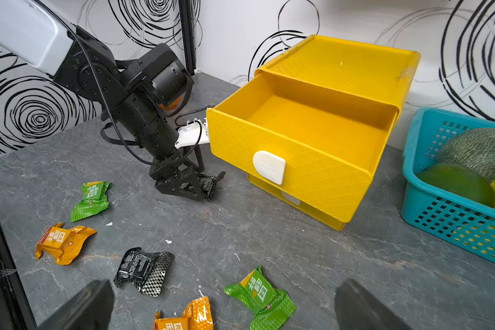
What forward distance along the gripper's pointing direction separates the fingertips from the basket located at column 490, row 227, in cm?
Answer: about 18.6 cm
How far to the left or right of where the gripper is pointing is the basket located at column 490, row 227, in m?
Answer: right 0.362 m
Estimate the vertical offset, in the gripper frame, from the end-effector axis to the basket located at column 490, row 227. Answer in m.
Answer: down 0.134 m
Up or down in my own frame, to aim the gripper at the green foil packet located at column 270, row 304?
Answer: down
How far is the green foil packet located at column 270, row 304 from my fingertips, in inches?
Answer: about 10.2 in
